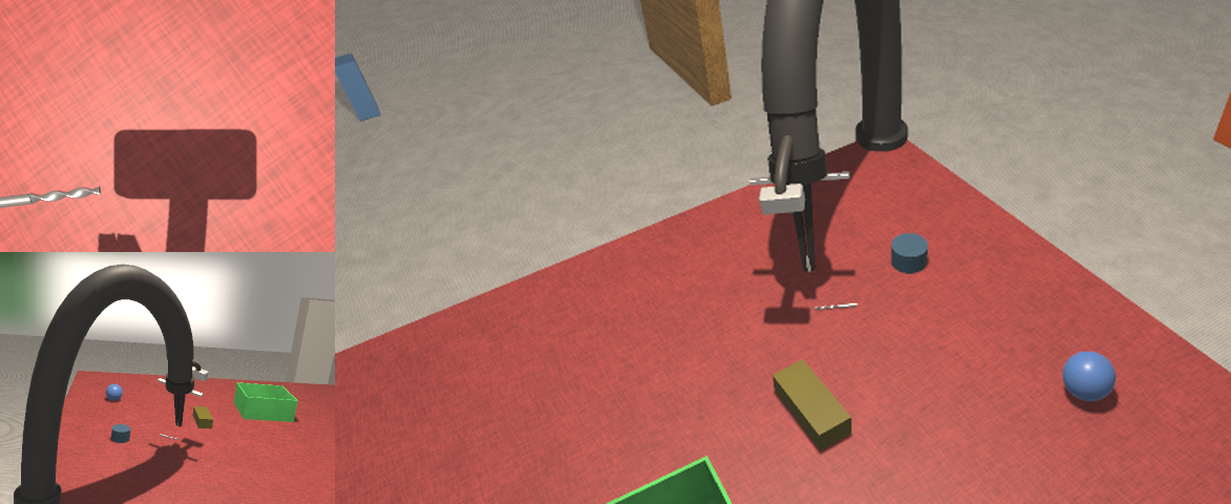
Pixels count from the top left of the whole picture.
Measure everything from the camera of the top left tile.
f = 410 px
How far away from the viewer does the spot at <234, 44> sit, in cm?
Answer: ~18.8 centimeters
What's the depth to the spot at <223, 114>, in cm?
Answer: ~18.5 centimeters
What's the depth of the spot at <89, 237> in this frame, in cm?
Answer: ~17.9 centimeters
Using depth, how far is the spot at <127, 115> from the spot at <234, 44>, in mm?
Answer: ~56 millimeters
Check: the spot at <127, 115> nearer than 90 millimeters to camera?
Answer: no
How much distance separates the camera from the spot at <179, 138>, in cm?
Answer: ~18.4 centimeters
